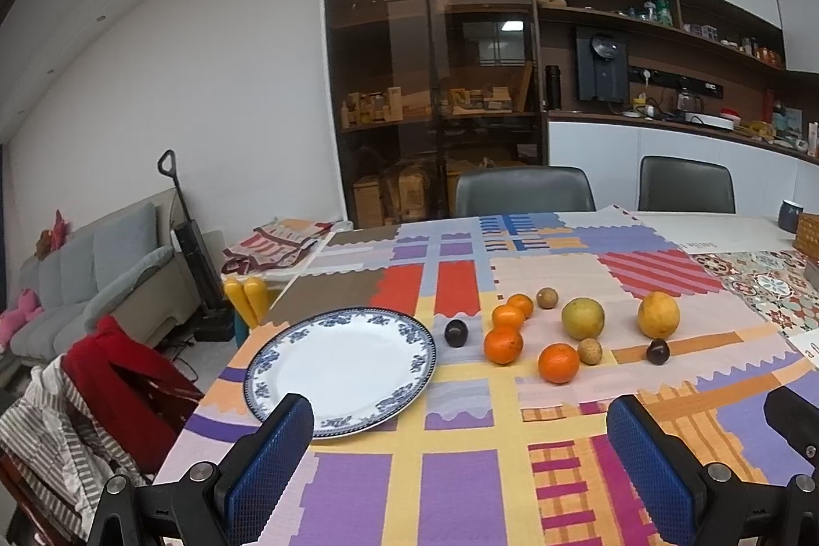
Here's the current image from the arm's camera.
How broad is the orange at <558, 361>, in mm? Digits only.
Answer: 41
Which of the orange at <558, 361> and the blue-rimmed plate is at the front, depth-wise?
Answer: orange
